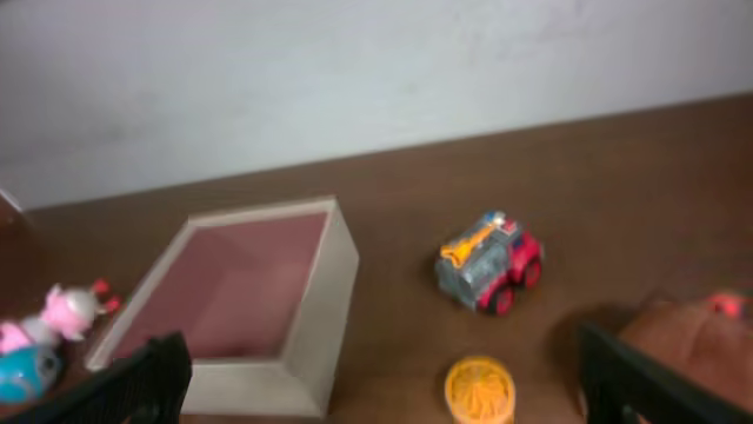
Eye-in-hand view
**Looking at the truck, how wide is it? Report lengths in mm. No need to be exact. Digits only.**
89

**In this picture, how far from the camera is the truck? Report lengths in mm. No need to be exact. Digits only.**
327

